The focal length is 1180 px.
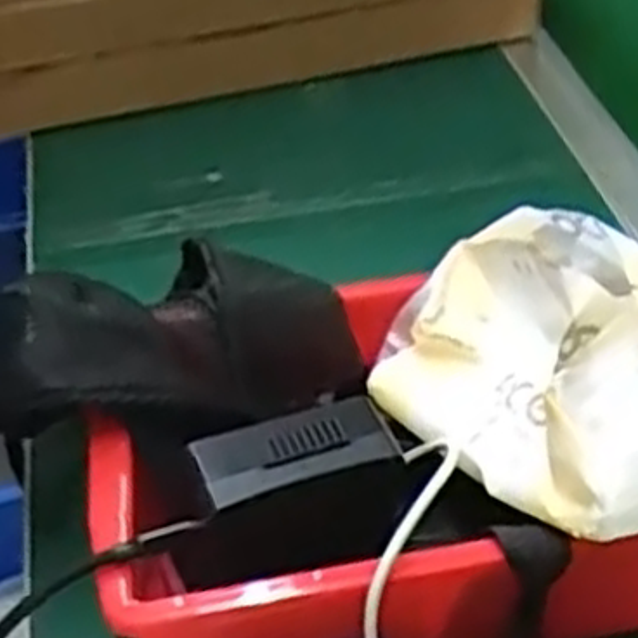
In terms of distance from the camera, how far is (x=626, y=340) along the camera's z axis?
16.19 inches

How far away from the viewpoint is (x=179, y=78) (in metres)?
0.85

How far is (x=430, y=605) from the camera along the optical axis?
41.7 cm

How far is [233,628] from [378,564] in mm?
55

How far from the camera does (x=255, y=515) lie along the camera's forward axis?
0.43 m

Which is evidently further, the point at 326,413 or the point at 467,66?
the point at 467,66

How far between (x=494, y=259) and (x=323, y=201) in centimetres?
24.7

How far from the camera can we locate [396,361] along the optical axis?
519mm

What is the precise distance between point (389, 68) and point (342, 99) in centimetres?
4.9

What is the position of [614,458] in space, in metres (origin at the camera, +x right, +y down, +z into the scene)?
(0.102, 0.048, 0.400)

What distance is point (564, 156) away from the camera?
2.502 ft

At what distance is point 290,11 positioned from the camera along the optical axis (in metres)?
0.85

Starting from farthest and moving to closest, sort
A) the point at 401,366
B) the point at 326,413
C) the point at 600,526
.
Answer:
the point at 401,366
the point at 326,413
the point at 600,526

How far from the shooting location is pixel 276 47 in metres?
0.86

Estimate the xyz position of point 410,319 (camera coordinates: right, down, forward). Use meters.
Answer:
(0.041, 0.000, 0.527)

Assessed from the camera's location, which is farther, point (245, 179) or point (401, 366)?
point (245, 179)

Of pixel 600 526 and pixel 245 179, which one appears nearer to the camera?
pixel 600 526

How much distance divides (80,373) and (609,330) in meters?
0.20

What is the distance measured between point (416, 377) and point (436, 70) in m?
0.45

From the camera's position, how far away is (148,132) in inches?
33.03

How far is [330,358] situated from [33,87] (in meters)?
0.39

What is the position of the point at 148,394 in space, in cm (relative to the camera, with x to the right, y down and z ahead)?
(-6.6, 2.9, 46.2)

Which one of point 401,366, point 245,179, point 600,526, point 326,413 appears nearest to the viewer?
point 600,526
